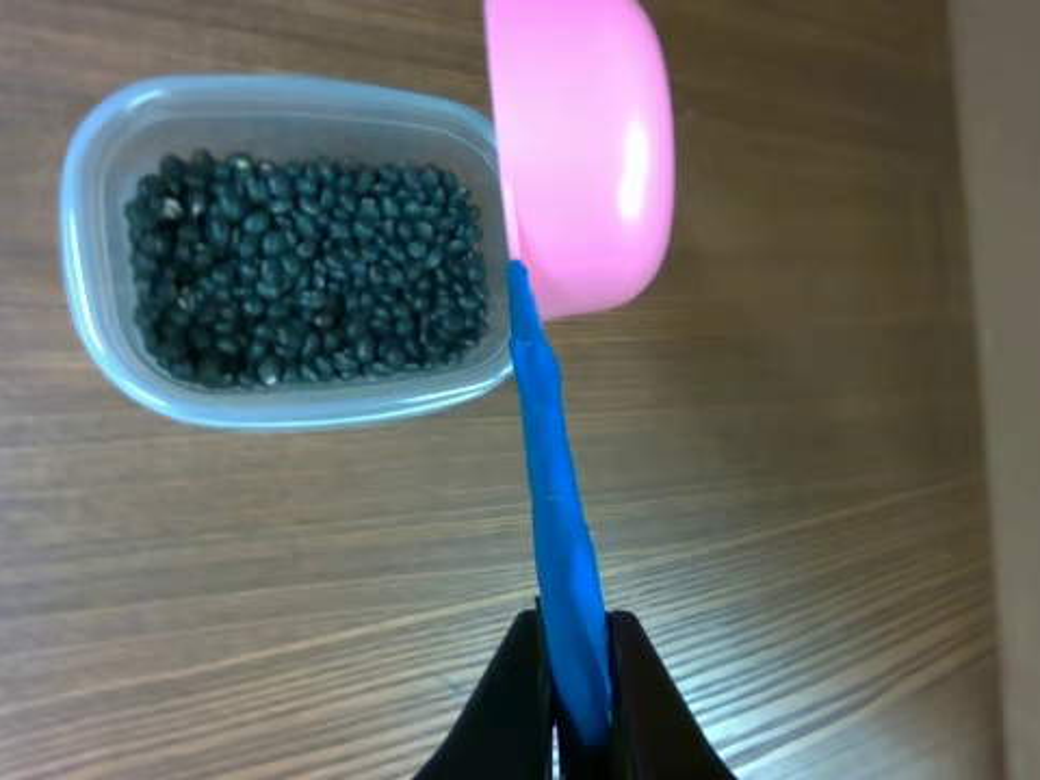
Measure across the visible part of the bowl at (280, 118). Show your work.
Real size ≈ 12.1 cm
Edge pixels: (286, 76), (286, 427)
Size in pixels = 427 - 76 = 351 px
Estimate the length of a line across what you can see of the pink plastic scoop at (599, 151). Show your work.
Real size ≈ 3.1 cm
Edge pixels: (500, 161), (673, 144)
Size in pixels = √((673 - 500)² + (161 - 144)²) = 174 px
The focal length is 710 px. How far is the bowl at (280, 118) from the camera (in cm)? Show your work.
Depth = focal length × real size / size in pixels = 710 × 12.1 / 351 = 24.5 cm
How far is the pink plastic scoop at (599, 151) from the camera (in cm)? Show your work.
Depth = focal length × real size / size in pixels = 710 × 3.1 / 174 = 12.6 cm
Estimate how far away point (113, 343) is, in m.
0.216
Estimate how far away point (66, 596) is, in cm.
26.8
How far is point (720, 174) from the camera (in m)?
0.425
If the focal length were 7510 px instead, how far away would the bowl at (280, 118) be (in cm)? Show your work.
Depth = focal length × real size / size in pixels = 7510 × 12.1 / 351 = 258.9 cm
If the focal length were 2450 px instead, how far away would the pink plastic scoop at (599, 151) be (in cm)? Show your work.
Depth = focal length × real size / size in pixels = 2450 × 3.1 / 174 = 43.6 cm
